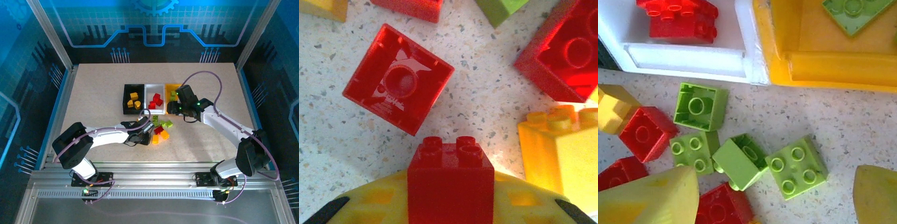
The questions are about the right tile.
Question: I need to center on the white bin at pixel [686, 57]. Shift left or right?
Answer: Left.

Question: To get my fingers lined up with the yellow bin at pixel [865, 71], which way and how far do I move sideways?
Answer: Right 5.4 centimeters.

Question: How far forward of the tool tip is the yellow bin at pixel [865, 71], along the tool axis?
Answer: Around 9.4 centimeters.

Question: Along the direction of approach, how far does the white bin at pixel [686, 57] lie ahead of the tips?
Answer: Around 12.9 centimeters.

